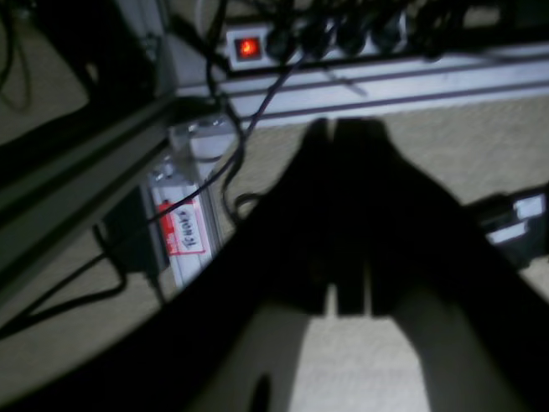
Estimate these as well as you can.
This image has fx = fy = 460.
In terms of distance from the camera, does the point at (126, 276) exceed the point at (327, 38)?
yes
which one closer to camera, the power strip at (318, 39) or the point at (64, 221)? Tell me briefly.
The point at (64, 221) is nearer the lens.
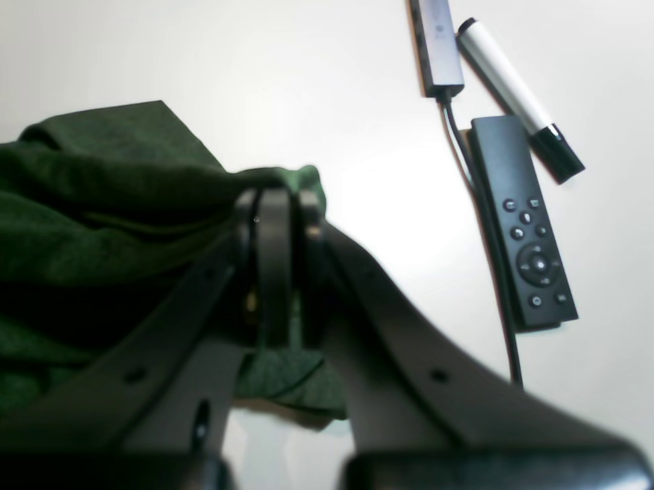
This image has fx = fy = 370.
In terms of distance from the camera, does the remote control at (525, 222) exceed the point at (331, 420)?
yes
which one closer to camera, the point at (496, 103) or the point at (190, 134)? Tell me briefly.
The point at (190, 134) is nearer the lens.
